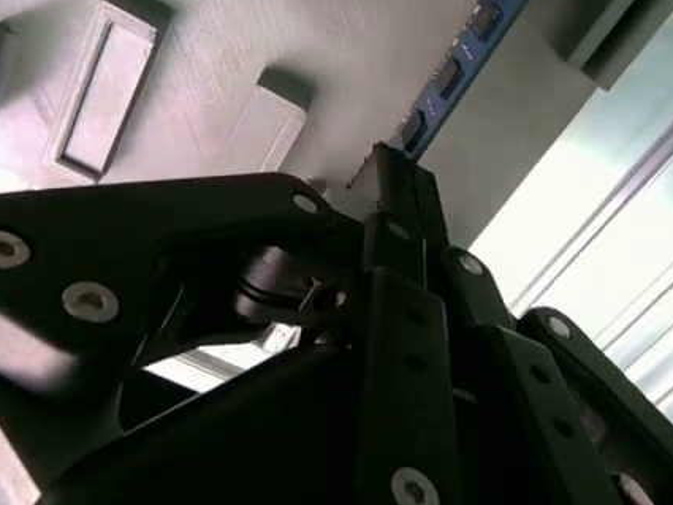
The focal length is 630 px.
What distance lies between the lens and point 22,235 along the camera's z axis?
80mm

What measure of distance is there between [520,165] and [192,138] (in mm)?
105

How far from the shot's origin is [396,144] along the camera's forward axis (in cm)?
17.5

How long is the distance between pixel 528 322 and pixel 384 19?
99 mm

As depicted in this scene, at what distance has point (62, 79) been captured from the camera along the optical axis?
0.191 metres

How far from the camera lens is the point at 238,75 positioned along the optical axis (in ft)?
0.615

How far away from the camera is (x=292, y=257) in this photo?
109mm

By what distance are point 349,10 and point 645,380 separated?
192mm

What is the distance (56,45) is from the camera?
18.5 centimetres

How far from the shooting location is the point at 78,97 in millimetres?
182

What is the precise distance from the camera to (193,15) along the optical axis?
17.8cm

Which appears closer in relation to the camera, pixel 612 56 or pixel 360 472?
pixel 360 472

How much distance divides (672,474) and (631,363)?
0.167 meters

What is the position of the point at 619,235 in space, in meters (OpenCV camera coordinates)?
(0.101, -0.006, 0.220)

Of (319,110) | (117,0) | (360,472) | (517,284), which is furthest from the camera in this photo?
(517,284)

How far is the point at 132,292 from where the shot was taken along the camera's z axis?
8.0 centimetres

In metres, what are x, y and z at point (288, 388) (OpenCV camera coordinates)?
(-0.006, 0.018, 0.082)

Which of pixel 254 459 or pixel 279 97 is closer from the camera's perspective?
pixel 254 459

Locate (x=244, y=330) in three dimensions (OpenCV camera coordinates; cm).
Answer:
(-1.6, 1.4, 11.2)

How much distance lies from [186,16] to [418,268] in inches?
4.39

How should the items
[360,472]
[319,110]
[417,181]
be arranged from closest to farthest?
[360,472]
[417,181]
[319,110]

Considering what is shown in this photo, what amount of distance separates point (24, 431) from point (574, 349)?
94 mm

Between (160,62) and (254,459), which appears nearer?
(254,459)
